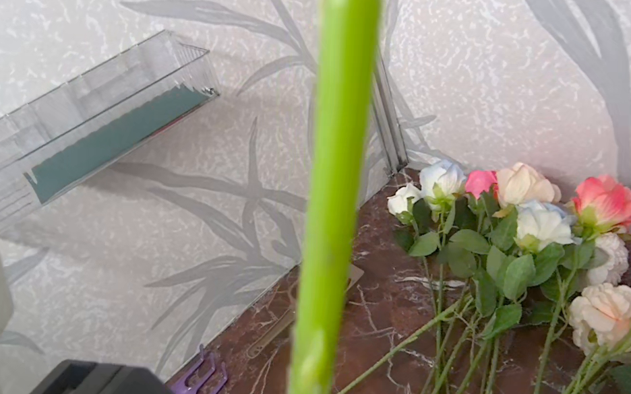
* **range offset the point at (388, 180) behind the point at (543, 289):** 16 inches
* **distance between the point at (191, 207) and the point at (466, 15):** 19 inches
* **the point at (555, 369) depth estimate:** 20 inches
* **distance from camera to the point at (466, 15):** 26 inches
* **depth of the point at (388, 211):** 32 inches
